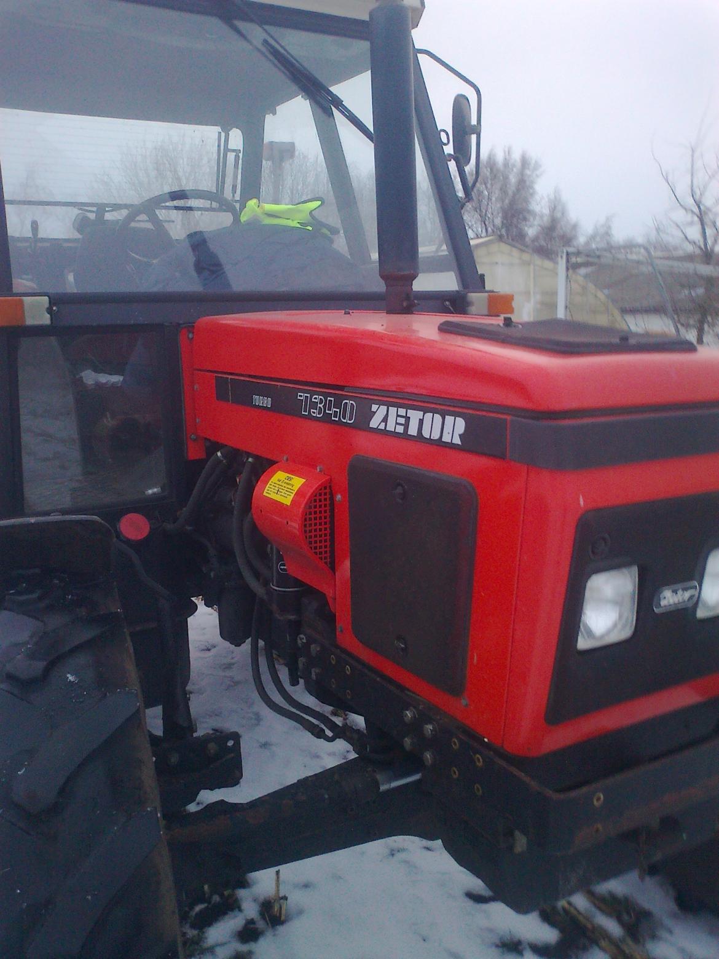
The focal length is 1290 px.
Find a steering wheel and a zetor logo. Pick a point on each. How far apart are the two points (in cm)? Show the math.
Steering wheel: pixel (160, 202), depth ≈ 373.7 cm
Zetor logo: pixel (418, 423), depth ≈ 263.5 cm
Offset across the image ≈ 97.9 cm
Depth offset = 373.7 - 263.5 = 110.2 cm
Straight-line distance = sqrt(offset across the image^2 + depth offset^2) = sqrt(97.9^2 + 110.2^2) = 147.4 cm
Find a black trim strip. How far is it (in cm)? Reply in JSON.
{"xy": [370, 414], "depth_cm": 276.7}
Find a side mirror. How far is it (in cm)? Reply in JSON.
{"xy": [463, 130], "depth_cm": 389.5}
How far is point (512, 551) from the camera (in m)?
2.442
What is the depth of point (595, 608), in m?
2.494
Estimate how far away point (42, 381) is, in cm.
350.2
